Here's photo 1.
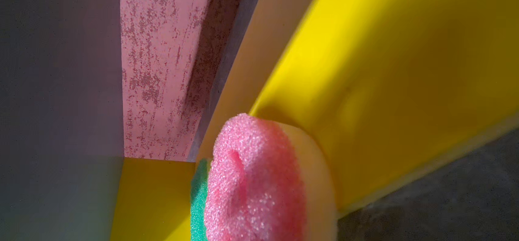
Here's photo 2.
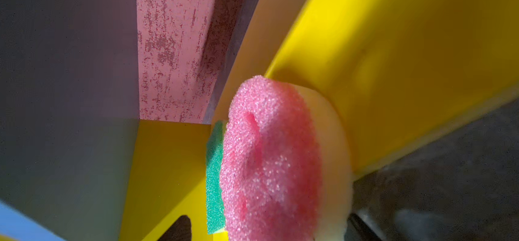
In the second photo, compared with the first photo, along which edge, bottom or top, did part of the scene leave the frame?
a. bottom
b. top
b
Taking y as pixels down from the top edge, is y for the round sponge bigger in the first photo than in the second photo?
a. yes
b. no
a
